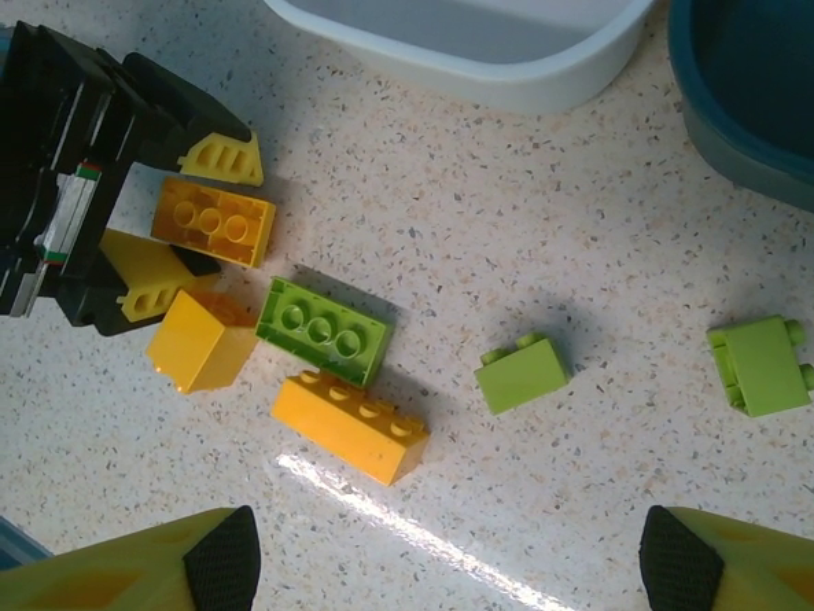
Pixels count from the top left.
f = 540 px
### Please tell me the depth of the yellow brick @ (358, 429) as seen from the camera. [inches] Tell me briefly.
Roughly 8.8 inches from the viewpoint.

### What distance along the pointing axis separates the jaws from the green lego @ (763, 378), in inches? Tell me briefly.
3.4 inches or so.

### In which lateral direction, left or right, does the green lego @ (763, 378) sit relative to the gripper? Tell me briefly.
Confirmed: right.

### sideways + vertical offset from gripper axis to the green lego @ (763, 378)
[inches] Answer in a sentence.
Aligning the claw with the green lego @ (763, 378) in the gripper's frame takes 4.2 inches to the right and 0.8 inches down.

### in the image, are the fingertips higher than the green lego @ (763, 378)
No.

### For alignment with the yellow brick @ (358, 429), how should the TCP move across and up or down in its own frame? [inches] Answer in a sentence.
It's 1.4 inches to the left and 2.4 inches down.

